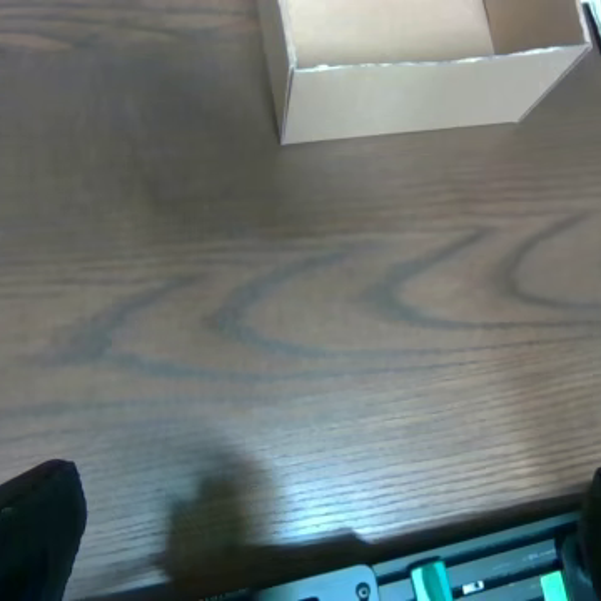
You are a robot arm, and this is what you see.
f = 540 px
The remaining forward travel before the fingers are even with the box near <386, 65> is 10.5 inches.
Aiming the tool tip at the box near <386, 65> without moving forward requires 1.3 inches to the right and 2.2 inches up.
